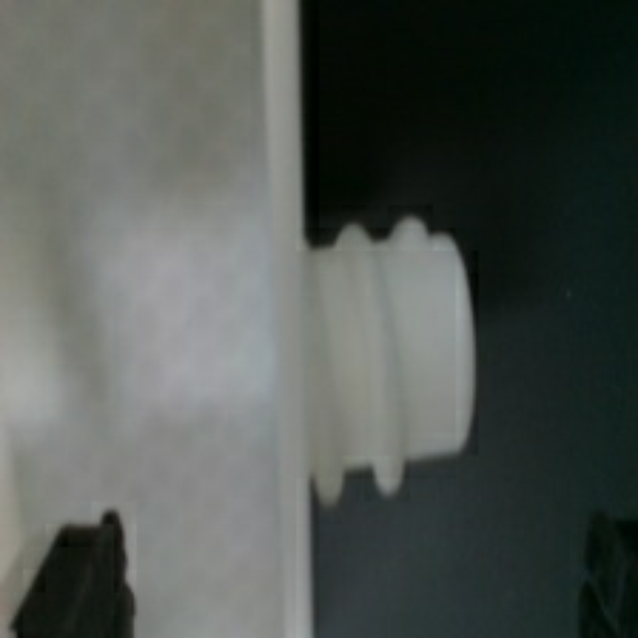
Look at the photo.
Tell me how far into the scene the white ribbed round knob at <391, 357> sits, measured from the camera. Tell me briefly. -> About 0.067 meters from the camera.
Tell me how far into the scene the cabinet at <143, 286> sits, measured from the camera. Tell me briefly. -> About 0.097 meters from the camera.
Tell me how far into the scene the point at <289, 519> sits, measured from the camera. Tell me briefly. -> About 0.063 meters from the camera.
